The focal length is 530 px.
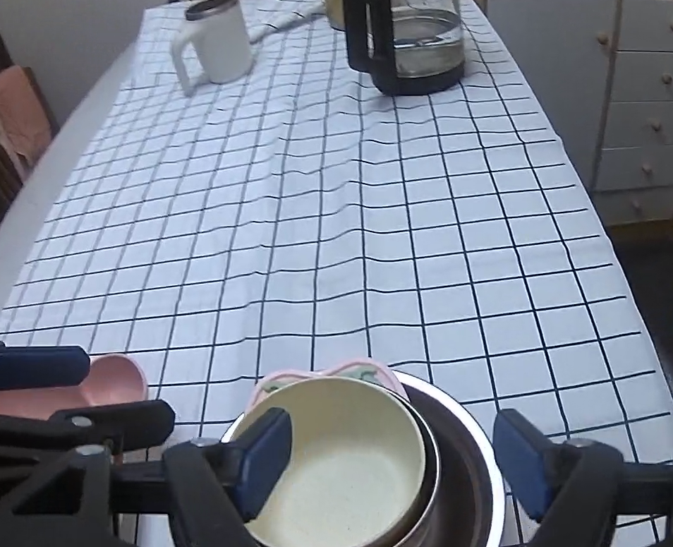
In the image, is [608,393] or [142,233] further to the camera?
[142,233]

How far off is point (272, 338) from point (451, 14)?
470 millimetres

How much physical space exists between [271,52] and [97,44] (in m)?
0.729

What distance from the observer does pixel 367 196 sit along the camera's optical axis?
0.547m

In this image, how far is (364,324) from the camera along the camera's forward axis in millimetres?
437

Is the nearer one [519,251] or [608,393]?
[608,393]

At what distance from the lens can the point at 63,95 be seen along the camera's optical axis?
4.469 ft

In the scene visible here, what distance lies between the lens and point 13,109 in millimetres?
1186

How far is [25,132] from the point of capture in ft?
4.033

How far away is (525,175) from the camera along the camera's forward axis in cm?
52.6

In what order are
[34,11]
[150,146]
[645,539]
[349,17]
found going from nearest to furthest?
[645,539]
[349,17]
[150,146]
[34,11]

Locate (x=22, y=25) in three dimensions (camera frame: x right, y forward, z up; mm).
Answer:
(-917, 1184, 708)

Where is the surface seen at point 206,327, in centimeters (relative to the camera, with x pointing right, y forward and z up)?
(-12.0, 47.1, -4.8)

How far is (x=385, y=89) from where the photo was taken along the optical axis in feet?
2.224

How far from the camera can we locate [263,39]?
0.912 m

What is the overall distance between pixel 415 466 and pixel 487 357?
0.144m

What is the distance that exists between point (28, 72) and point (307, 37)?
913mm

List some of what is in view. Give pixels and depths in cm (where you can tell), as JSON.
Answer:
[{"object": "steel bowl", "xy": [494, 493]}, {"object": "pink dish", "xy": [111, 382], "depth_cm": 38.6}, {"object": "glass kettle", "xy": [408, 19]}, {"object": "brown bowl", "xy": [439, 510]}]
